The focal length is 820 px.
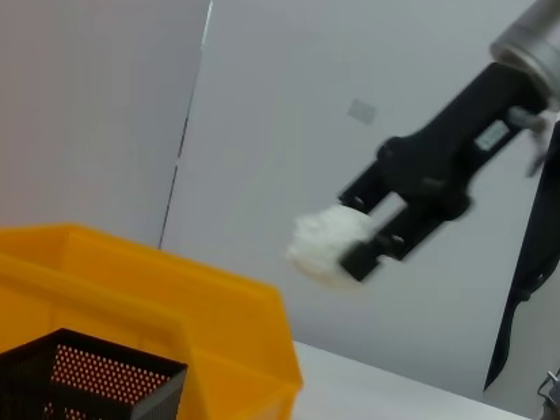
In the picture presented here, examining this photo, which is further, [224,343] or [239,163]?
[239,163]

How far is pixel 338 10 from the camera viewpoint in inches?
35.08

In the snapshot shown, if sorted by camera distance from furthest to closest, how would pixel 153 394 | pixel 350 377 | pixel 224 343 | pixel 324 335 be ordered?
pixel 324 335 → pixel 350 377 → pixel 224 343 → pixel 153 394

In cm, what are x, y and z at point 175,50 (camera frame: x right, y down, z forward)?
(-10.9, -16.7, 86.7)

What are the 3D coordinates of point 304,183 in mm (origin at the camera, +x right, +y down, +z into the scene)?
(27, -29, 917)

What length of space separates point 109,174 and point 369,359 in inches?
13.90

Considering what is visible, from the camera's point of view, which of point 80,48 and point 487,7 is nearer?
point 80,48

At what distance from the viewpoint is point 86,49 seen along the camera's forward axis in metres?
0.705

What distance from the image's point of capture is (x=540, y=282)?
232.6 cm

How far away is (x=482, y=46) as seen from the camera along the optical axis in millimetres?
859

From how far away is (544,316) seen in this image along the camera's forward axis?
251.8 cm

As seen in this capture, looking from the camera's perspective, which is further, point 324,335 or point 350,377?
point 324,335

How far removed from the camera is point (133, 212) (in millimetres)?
873

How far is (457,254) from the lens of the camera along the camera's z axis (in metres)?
0.884

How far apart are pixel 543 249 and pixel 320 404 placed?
174.4 cm

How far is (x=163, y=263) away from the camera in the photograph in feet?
1.971

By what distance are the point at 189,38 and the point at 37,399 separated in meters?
0.598

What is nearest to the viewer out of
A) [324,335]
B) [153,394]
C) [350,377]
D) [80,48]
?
[153,394]

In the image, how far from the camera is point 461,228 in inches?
34.68

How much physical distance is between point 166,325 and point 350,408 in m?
0.310

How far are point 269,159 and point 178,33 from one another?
17.0 cm

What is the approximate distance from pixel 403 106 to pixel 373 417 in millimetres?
343

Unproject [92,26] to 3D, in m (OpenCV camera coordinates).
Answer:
(-0.159, -0.156, 0.705)
